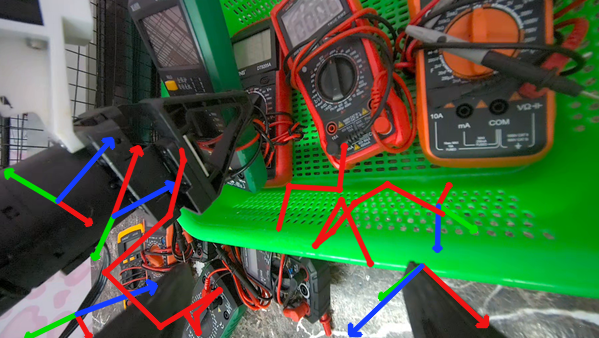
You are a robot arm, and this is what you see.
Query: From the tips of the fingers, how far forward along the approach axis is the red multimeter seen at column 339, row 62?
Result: Approximately 14.5 cm
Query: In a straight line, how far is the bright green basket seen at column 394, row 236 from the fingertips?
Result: Approximately 7.1 cm
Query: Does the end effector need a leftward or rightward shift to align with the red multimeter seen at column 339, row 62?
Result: Right
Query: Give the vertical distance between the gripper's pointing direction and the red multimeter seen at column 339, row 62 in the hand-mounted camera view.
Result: Up: 6.3 cm
